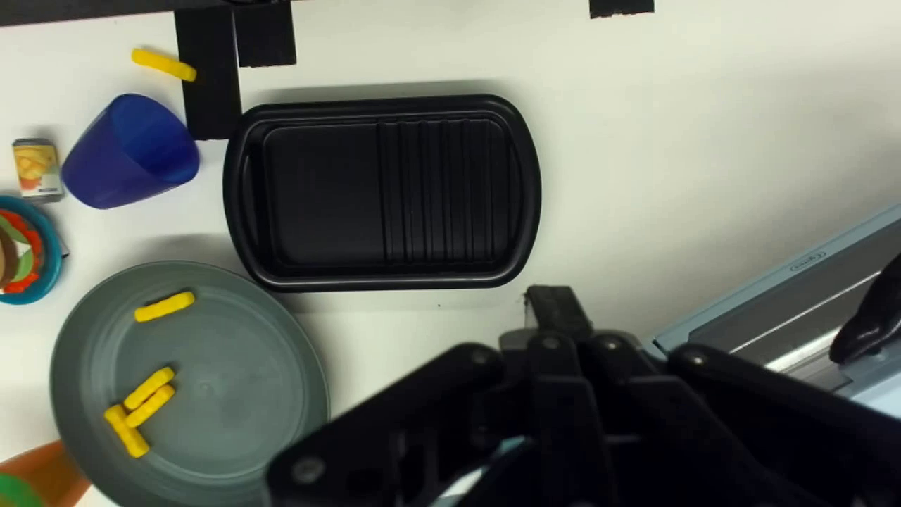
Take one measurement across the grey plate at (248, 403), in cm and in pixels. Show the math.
Physical size ~ 25.0 cm
Edges: (51, 384), (324, 384)
Size in the image = 324 - 51 = 273 px
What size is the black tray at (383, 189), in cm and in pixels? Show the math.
Physical size ~ 26.5 cm
Edges: (224, 198), (540, 189)
Size in the image = sqrt((540 - 224)**2 + (198 - 189)**2) = 316 px
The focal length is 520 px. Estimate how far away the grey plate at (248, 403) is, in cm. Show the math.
Distance from the camera = focal length * physical size / size in the image = 520 * 25.0 / 273 = 47.6 cm
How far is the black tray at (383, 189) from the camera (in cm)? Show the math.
Distance from the camera = focal length * physical size / size in the image = 520 * 26.5 / 316 = 43.6 cm
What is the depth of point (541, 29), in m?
0.424
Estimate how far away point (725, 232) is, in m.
0.446
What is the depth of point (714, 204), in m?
0.442
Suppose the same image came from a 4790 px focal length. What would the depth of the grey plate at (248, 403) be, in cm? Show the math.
Distance from the camera = focal length * physical size / size in the image = 4790 * 25.0 / 273 = 438.6 cm
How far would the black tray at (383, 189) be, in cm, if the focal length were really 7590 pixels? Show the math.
Distance from the camera = focal length * physical size / size in the image = 7590 * 26.5 / 316 = 636.5 cm
